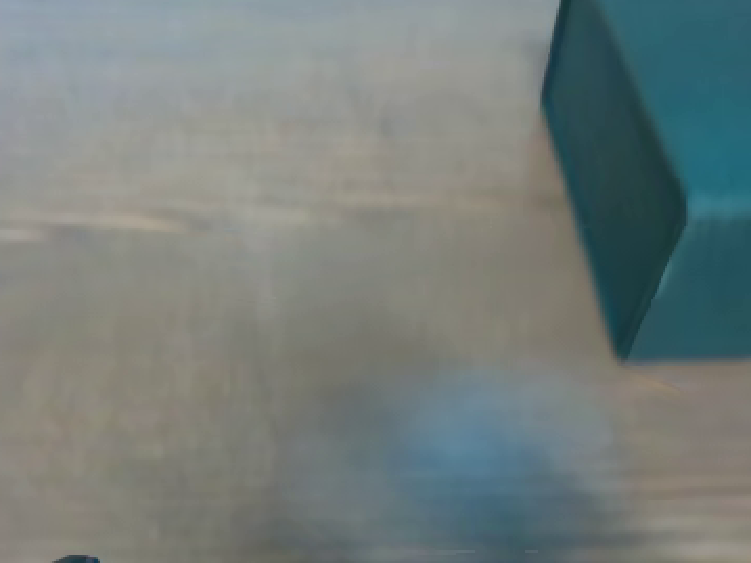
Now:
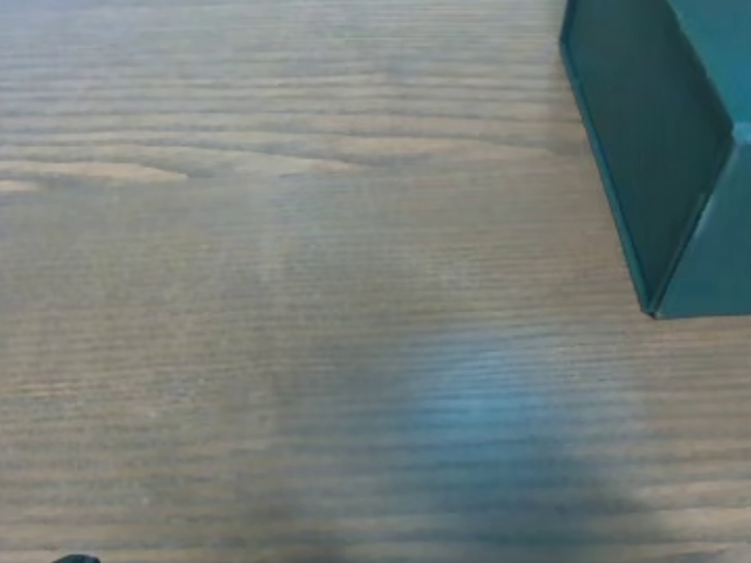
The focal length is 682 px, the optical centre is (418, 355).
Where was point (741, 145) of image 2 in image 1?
[694, 219]
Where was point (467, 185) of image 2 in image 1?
[453, 236]
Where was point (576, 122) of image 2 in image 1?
[555, 178]
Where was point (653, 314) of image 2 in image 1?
[622, 362]
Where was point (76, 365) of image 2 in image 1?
[87, 405]
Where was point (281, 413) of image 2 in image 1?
[280, 451]
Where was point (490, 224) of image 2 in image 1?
[474, 274]
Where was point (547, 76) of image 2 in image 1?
[529, 134]
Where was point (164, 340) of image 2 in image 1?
[170, 381]
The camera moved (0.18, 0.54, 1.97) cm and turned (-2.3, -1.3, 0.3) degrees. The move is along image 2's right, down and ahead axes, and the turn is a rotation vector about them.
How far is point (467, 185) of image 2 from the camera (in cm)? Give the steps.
Same point in image 1: (453, 236)
Lens distortion: small
Corrected for the turn = (453, 236) rotated by (2.3, 1.3, -0.3) degrees = (468, 207)
Parallax in y = 207 − 185 = 22 px
Pixels from centre = 207 − 355 = -148 px
Depth = (focal length × move down − pixels from centre × move ahead) / parallax = (682 × 0.54 − (-148) × 1.97) / 22 = (368.28 − (-291.56)) / 22 = 659.84 / 22 = 30.0 cm
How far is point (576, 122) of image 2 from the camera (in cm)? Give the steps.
Same point in image 1: (555, 178)
Lens distortion: small
Corrected for the turn = (555, 178) rotated by (2.3, 1.3, -0.3) degrees = (572, 147)
Parallax in y = 147 − 122 = 25 px
Pixels from centre = 147 − 355 = -208 px
Depth = (focal length × move down − pixels from centre × move ahead) / parallax = (682 × 0.54 − (-208) × 1.97) / 25 = (368.28 − (-409.76)) / 25 = 778.04 / 25 = 31.1 cm
